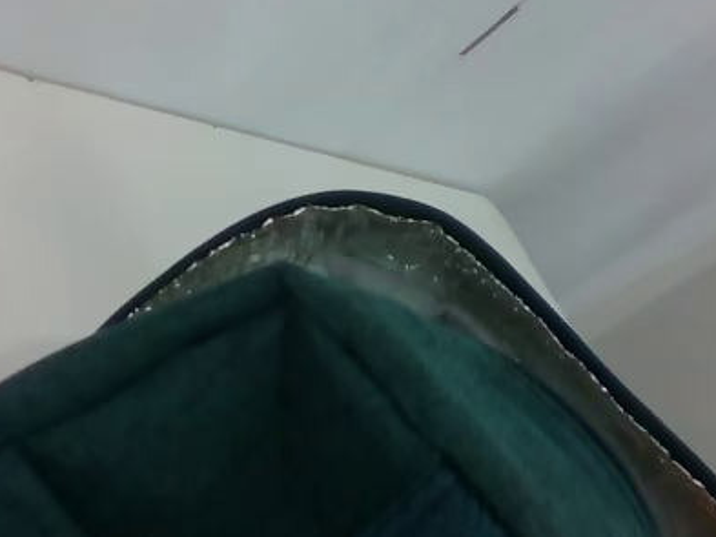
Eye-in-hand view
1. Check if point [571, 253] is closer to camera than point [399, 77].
no
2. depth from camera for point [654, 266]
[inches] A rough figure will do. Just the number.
56
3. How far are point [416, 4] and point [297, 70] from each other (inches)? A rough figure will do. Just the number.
3
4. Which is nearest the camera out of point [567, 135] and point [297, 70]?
point [297, 70]
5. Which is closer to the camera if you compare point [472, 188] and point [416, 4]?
point [416, 4]
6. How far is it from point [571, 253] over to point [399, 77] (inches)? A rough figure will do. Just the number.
22
